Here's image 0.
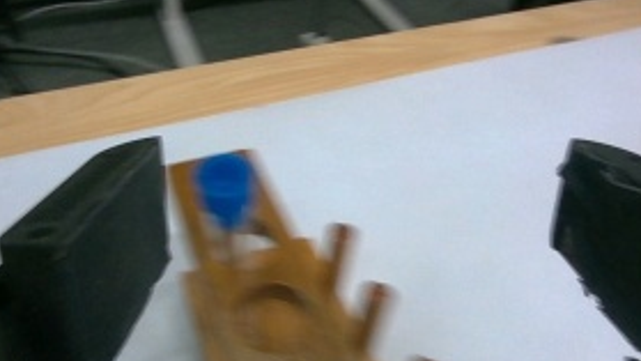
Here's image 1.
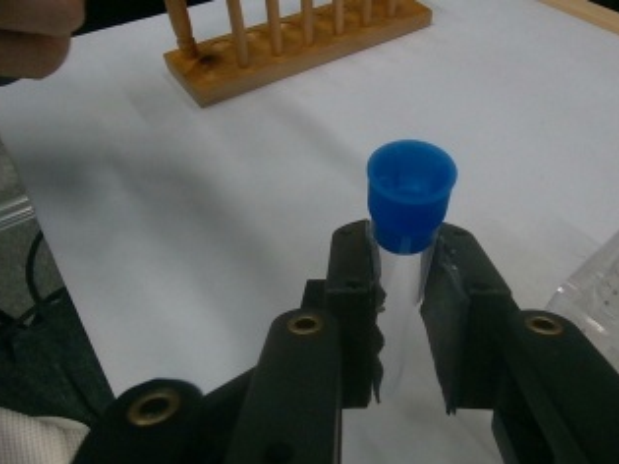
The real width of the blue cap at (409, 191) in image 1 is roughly 0.5 inches.
